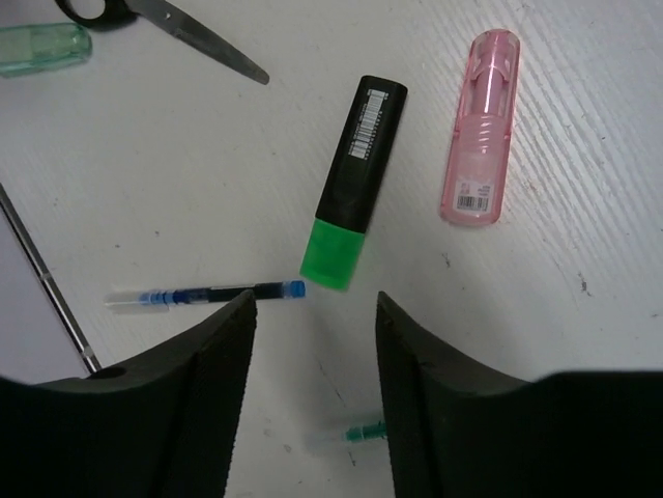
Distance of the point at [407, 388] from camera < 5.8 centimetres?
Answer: no
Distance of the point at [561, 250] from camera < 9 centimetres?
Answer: no
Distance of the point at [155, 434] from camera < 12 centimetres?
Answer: yes
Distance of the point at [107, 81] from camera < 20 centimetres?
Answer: no
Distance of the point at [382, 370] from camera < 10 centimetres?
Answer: no
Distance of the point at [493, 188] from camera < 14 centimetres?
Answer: no
